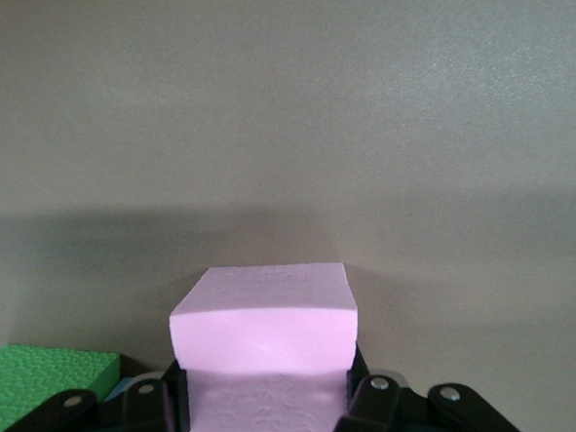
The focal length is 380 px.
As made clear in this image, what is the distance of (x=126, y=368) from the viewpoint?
0.194m

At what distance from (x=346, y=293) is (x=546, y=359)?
11.9 cm

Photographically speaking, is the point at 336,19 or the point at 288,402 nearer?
the point at 288,402

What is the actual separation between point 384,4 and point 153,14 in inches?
3.95

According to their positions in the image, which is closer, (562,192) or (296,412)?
(296,412)

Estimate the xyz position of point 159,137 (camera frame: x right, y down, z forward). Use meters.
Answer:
(-0.059, -0.036, 0.174)

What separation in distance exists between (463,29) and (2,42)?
20.4cm

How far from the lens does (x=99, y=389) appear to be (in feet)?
0.579

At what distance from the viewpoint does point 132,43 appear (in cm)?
16.8

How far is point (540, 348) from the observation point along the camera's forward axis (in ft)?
0.578

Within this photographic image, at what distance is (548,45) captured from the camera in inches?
6.06

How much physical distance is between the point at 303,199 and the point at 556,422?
0.166 metres

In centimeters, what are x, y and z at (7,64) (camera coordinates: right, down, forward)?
(-12.8, -6.9, 17.3)

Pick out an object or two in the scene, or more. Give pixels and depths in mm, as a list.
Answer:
- pale pink block (266, 326): 121 mm

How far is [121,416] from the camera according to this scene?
0.351ft

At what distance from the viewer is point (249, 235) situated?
0.584ft

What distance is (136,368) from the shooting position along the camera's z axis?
0.194m

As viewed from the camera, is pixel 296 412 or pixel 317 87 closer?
pixel 296 412
